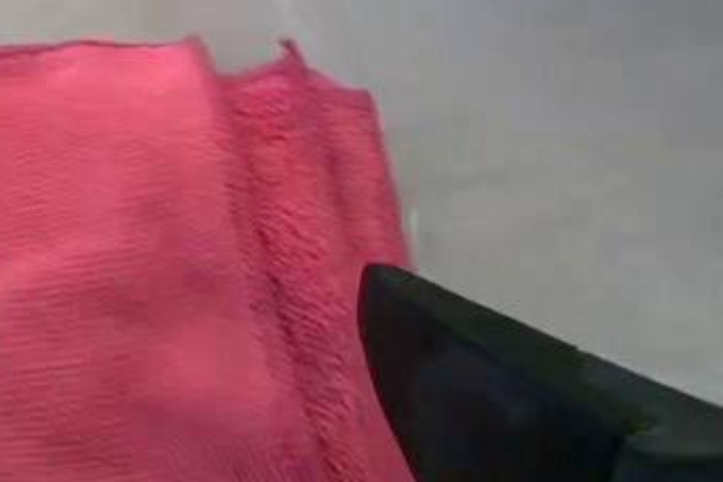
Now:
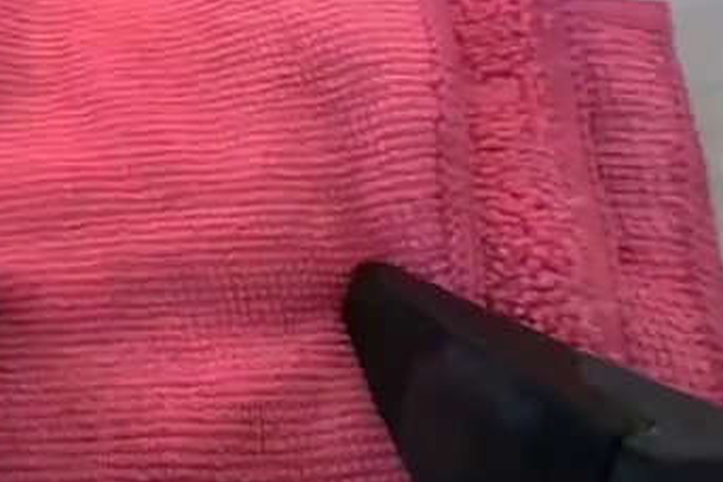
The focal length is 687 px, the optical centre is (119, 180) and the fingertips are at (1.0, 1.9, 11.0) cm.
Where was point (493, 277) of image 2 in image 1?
[278, 265]
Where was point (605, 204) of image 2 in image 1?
[340, 216]
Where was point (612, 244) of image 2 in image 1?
[345, 240]
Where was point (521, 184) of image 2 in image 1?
[289, 205]
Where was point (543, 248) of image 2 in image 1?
[305, 243]
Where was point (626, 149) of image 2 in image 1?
[351, 183]
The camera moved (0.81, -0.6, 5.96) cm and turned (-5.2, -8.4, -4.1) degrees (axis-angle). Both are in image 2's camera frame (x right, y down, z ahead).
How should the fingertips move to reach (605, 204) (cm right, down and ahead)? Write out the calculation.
In image 1: (340, 216)
Lens distortion: small
Corrected for the turn = (340, 216) rotated by (5.2, 8.4, 4.1) degrees = (456, 174)
Disparity in x = 456 − 605 = -149 px
Pixels from centre = 456 − 119 = 337 px
Depth = (focal length × move right − pixels from centre × move ahead) / disparity = (687 × 0.81 − 337 × 5.96) / (-149) = (556.47 − 2008.52) / (-149) = -1452.05 / (-149) = 9.7 cm
Right of the camera = (x − centre x) × depth / focal length = (605 − 119) × 9.7 / 687 = 6.9 cm
Down from the camera = (y − centre y) × depth / focal length = (204 − 180) × 9.7 / 687 = 0.3 cm
Offset = (right, down, depth) − fingertips = (6.9, 0.3, 9.7) − (1.0, 1.9, 11.0) = (5.9, -1.6, -1.3) cm
Between the fingers? no
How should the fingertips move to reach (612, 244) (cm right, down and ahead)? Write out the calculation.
In image 1: (345, 240)
Lens distortion: small
Corrected for the turn = (345, 240) rotated by (5.2, 8.4, 4.1) degrees = (459, 200)
Disparity in x = 459 − 612 = -153 px
Pixels from centre = 459 − 119 = 340 px
Depth = (focal length × move right − pixels from centre × move ahead) / disparity = (687 × 0.81 − 340 × 5.96) / (-153) = (556.47 − 2026.4) / (-153) = -1469.93 / (-153) = 9.6 cm
Right of the camera = (x − centre x) × depth / focal length = (612 − 119) × 9.6 / 687 = 6.9 cm
Down from the camera = (y − centre y) × depth / focal length = (244 − 180) × 9.6 / 687 = 0.9 cm
Offset = (right, down, depth) − fingertips = (6.9, 0.9, 9.6) − (1.0, 1.9, 11.0) = (5.9, -1.0, -1.4) cm
Between the fingers? no
